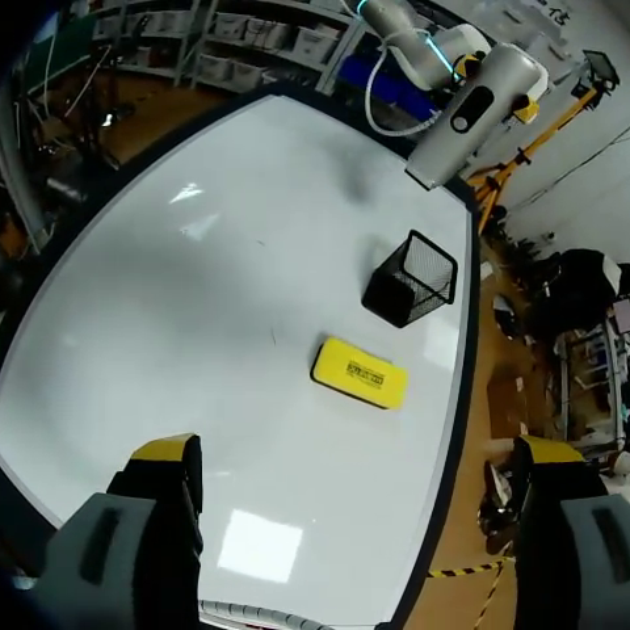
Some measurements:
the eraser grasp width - 2.1 inches.
